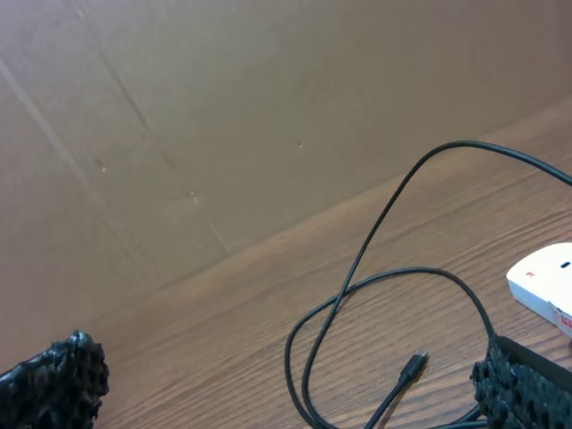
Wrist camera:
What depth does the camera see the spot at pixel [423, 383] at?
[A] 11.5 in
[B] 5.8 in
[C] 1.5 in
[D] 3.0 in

A

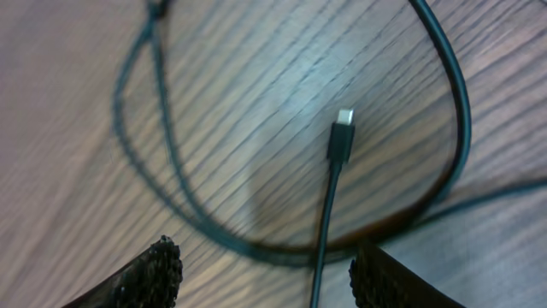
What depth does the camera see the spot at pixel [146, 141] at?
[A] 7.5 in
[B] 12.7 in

A

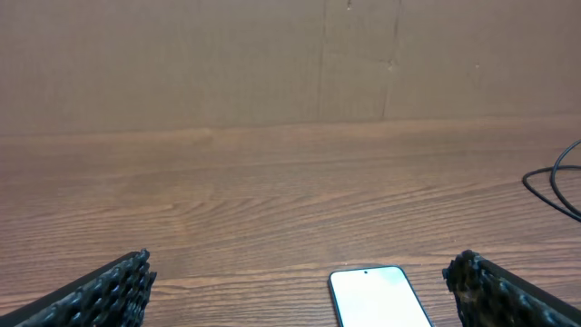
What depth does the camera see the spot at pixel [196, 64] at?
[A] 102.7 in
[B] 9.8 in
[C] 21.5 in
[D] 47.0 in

C

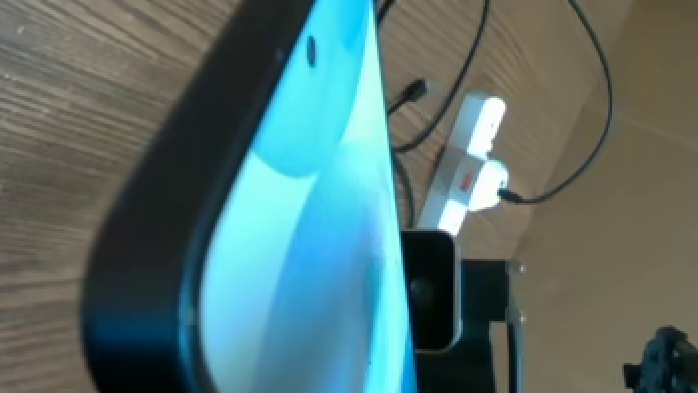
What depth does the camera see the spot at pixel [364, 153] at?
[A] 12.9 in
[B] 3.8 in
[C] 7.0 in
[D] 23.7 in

B

